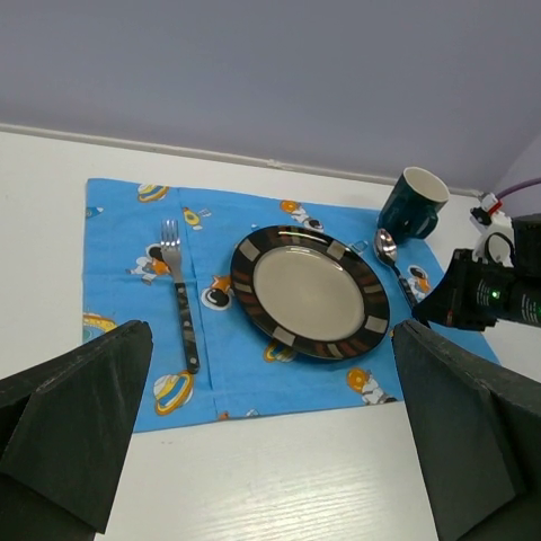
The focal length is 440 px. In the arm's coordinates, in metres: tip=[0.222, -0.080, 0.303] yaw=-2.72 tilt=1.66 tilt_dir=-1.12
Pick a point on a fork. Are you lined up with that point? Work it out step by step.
Fork: pixel (180, 295)
Where the gripper would land if it went straight down: below the picture
Offset right in the picture: about -0.024 m
Offset up in the picture: about 0.250 m
Picture right, in the arm's axes = (cos(yaw), sin(yaw)) = (cos(-2.72), sin(-2.72)) = (-0.912, -0.409)
Picture up, in the arm's axes = (-sin(yaw), cos(yaw)) = (0.409, -0.912)
Move = offset right * picture right + offset up * picture up = -0.024 * (-0.912, -0.409) + 0.250 * (0.409, -0.912) = (0.124, -0.218) m
Target = tip + move = (0.222, -0.080) + (0.124, -0.218) = (0.346, -0.298) m
Length of the move = sqrt(0.124^2 + (-0.218)^2) = 0.251 m
Lined up (within 0.02 m)? 0.251 >= 0.02, so no
